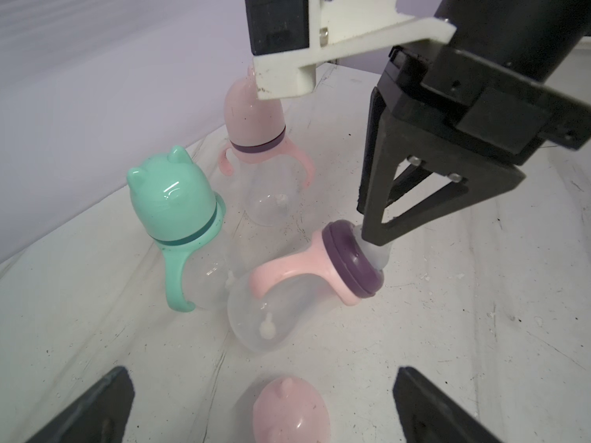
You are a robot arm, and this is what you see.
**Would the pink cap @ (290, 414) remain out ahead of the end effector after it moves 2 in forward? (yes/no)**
yes

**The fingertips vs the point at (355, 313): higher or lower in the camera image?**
lower

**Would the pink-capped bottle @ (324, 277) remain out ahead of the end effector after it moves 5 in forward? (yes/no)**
no

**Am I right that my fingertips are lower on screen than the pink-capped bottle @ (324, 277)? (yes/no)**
yes

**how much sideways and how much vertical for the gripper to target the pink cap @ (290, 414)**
right by 0.7 in, then down by 4.9 in

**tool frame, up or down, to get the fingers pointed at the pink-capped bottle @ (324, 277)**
down

